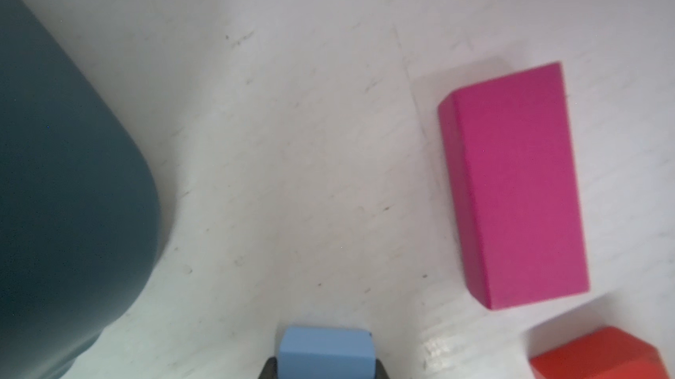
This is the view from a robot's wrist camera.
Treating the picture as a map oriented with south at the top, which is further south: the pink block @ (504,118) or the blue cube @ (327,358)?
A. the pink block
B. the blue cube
A.

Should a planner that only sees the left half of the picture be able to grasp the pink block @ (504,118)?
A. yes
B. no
B.

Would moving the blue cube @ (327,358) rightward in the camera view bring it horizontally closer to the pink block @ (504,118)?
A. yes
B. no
A.

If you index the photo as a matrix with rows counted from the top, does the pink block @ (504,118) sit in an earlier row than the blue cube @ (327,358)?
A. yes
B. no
A.

